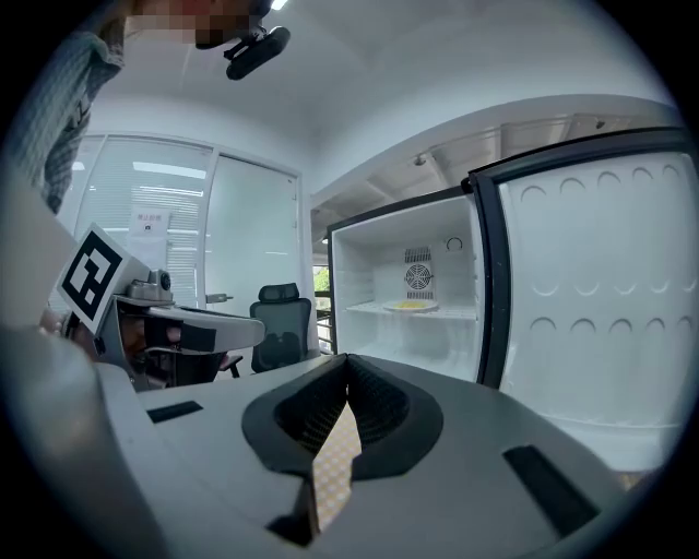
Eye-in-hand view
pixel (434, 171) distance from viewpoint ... 2.42 m
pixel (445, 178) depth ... 2.56 m
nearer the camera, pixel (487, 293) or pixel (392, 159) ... Pixel (487, 293)
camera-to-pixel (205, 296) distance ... 1.09 m
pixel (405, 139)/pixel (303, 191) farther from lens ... Pixel (303, 191)
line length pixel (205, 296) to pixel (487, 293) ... 1.64 m
